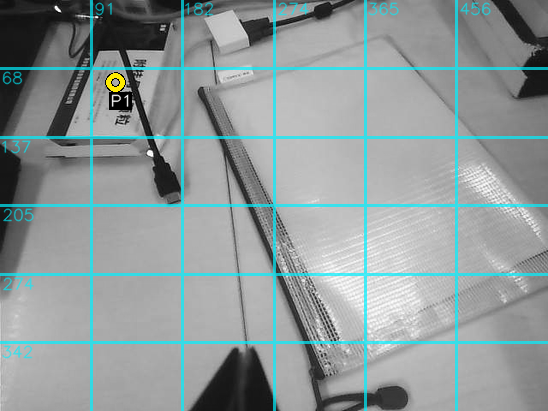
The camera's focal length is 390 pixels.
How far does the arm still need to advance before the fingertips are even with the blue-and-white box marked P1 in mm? about 365 millimetres
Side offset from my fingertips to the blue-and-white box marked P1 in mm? 172 millimetres left
